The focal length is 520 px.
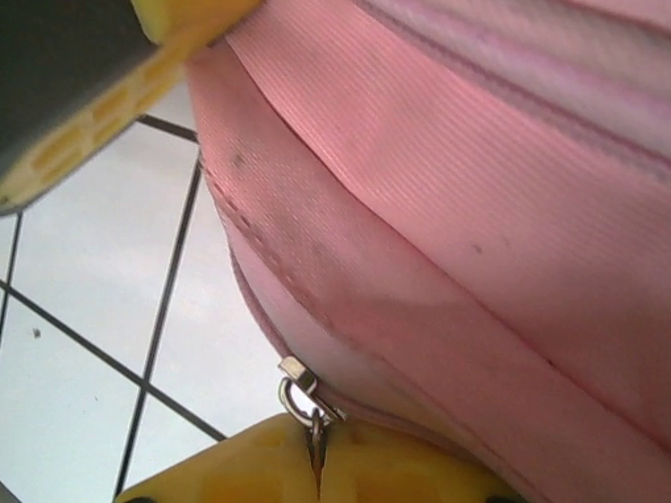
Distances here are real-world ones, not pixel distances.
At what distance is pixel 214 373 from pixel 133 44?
0.446 ft

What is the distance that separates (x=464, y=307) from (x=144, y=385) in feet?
0.524

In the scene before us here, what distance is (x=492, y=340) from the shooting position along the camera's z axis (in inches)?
3.23

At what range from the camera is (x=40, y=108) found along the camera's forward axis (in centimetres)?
6.8

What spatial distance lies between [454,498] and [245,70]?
81mm

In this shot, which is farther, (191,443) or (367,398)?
(191,443)

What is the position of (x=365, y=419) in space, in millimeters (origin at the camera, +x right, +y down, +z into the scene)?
(5, 27, 85)

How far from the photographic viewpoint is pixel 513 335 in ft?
0.273

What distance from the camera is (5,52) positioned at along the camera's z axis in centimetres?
6.6

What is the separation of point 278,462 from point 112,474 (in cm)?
18.1

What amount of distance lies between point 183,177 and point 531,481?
0.155 m

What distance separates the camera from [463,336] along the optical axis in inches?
3.23

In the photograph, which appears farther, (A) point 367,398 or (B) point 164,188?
(B) point 164,188

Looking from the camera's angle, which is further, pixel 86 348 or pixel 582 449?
pixel 86 348

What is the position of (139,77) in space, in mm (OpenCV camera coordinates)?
(-31, -27, 80)

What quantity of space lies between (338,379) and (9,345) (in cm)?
22.7

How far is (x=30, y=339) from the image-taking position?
0.778 ft

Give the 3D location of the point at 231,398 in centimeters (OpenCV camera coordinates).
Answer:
(-3.7, 5.2, 18.4)

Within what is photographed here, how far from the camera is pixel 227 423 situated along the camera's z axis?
0.186 meters

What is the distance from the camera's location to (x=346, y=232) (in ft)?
0.291

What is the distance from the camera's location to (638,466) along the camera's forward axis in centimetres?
7.2
